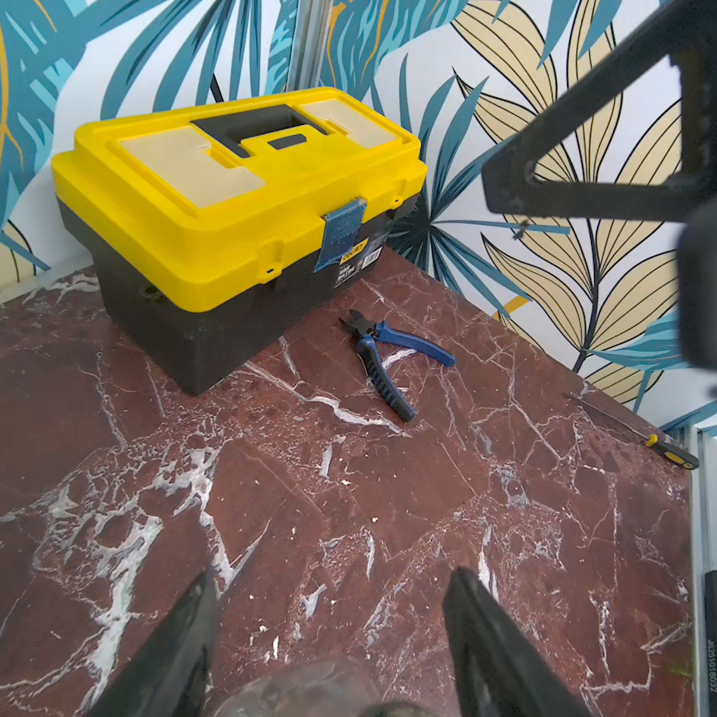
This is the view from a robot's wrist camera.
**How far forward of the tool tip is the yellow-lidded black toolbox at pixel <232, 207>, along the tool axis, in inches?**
about 9.6 in

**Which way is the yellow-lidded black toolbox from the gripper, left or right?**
left

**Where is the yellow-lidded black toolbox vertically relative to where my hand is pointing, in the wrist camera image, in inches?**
1.9 in up

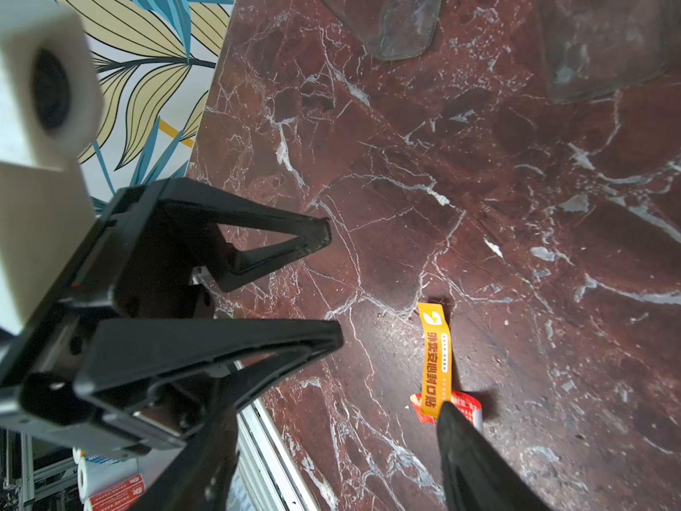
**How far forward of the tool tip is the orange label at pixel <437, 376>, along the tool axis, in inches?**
about 3.6 in

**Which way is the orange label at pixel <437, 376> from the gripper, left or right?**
right

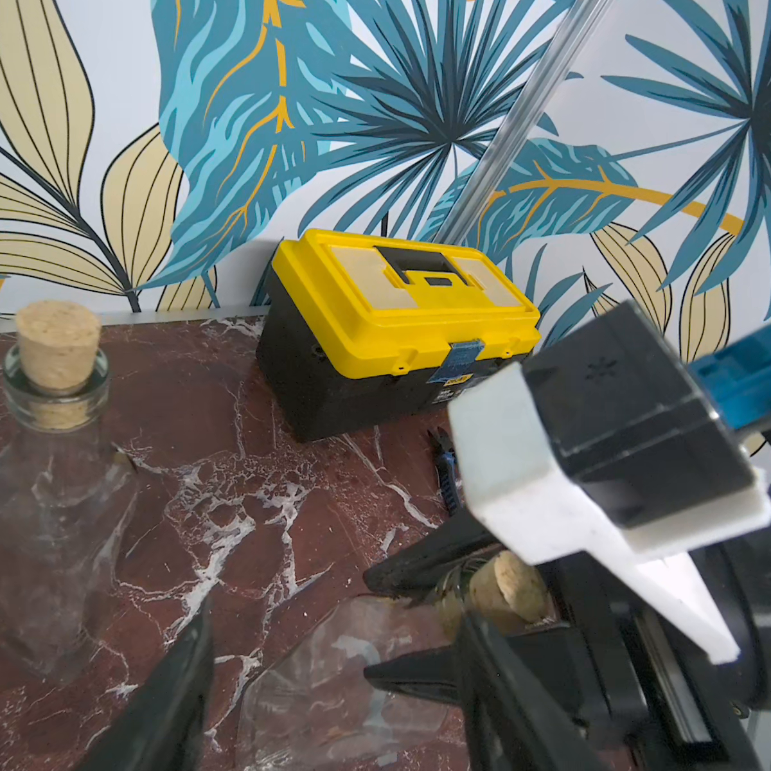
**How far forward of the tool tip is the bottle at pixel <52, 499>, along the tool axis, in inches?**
about 2.6 in

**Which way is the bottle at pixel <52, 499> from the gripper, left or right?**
left

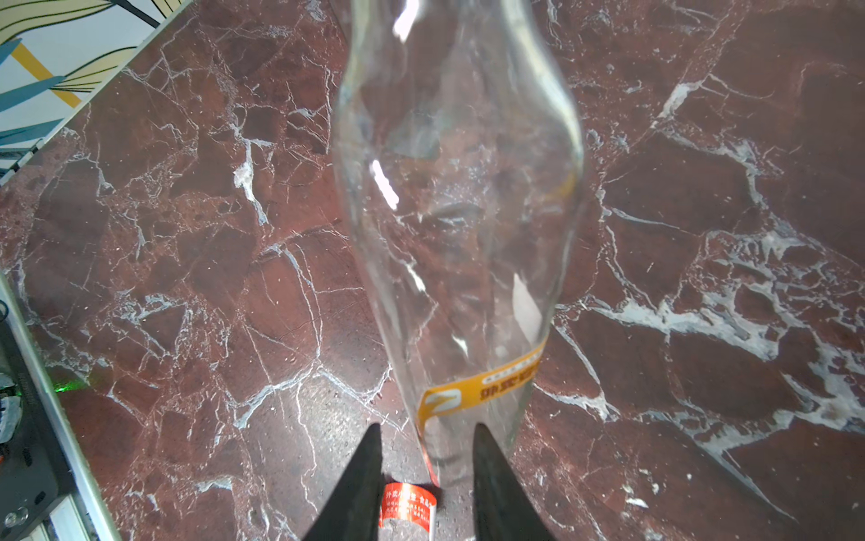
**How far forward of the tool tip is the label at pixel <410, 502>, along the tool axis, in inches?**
about 2.3 in

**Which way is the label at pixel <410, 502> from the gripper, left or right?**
left

